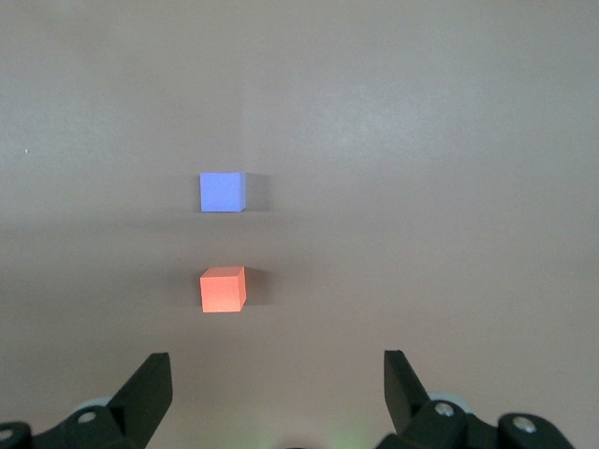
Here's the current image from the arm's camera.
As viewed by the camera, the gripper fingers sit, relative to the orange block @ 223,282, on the right.
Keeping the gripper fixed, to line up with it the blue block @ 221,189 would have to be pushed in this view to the right.
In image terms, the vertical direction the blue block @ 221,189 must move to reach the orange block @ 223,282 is down.
